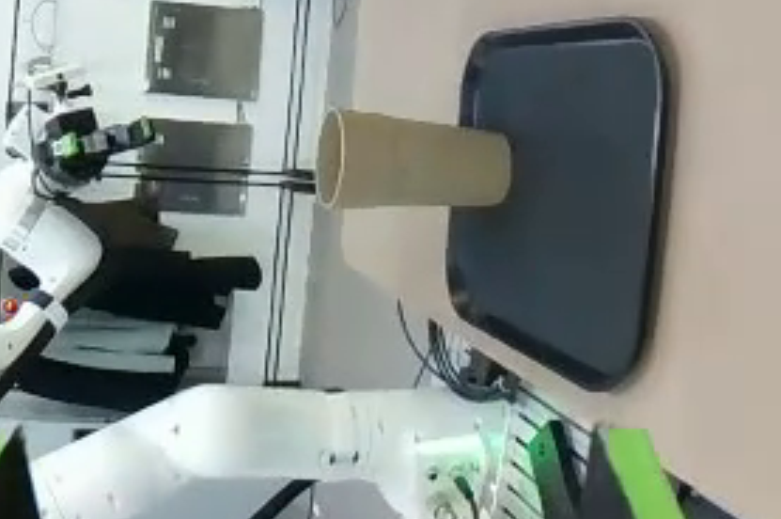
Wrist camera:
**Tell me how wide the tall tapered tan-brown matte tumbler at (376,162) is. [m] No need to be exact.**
0.07

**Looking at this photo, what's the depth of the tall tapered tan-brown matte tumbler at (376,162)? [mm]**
821

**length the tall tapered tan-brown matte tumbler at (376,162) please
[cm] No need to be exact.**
17

